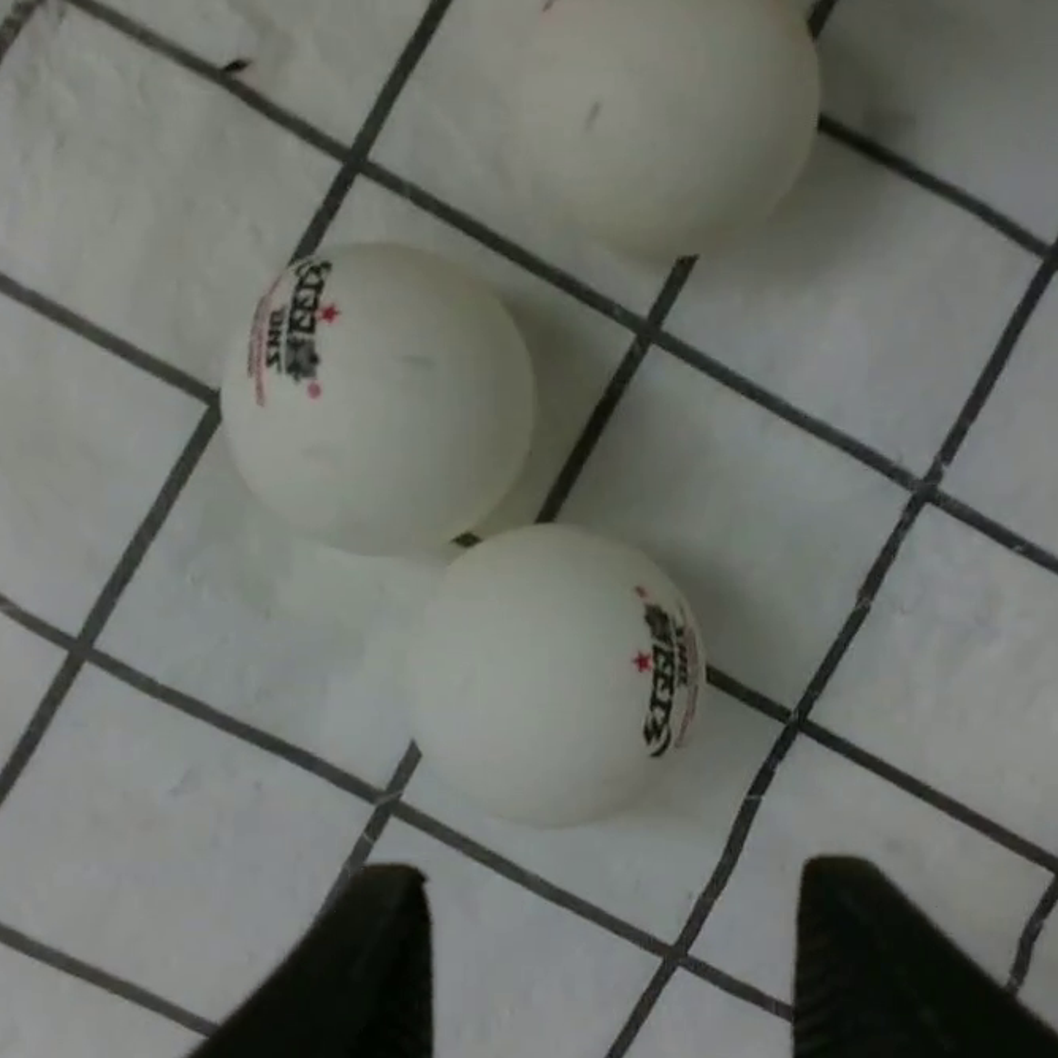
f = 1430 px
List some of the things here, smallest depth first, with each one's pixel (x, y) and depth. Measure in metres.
white ping pong ball: [379, 398]; 0.167 m
white ping pong ball: [556, 669]; 0.172 m
white ping pong ball: [654, 127]; 0.174 m

